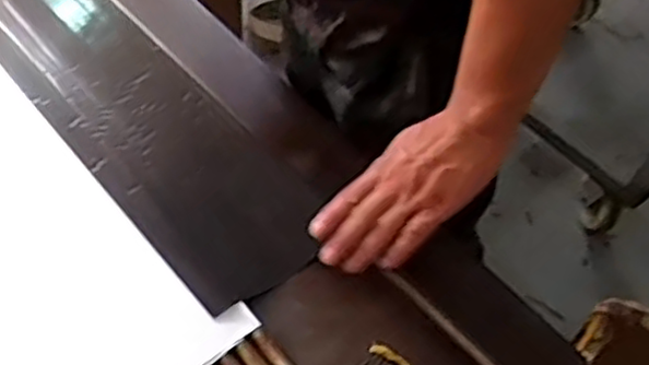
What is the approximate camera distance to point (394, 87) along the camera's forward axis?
2.969 feet

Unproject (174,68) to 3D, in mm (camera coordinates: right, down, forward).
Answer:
(-177, -133, 863)

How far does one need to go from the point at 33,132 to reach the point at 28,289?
19.1 centimetres

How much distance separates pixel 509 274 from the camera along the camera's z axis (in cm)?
190.4

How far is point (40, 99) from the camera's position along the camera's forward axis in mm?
811

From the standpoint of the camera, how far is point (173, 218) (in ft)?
2.424

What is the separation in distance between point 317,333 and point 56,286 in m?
0.252

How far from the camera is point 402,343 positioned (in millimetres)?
678

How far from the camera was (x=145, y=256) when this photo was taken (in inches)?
27.45

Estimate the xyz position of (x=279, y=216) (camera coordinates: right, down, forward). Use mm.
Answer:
(-48, 35, 755)

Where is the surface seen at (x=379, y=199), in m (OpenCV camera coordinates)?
(0.046, 0.016, 0.701)

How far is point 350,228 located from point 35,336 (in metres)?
0.309

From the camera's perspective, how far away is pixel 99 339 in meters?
0.660

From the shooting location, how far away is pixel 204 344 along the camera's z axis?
2.116 feet

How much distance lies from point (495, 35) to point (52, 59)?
1.678ft

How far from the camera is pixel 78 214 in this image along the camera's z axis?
731 mm

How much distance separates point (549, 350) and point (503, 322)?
45 mm
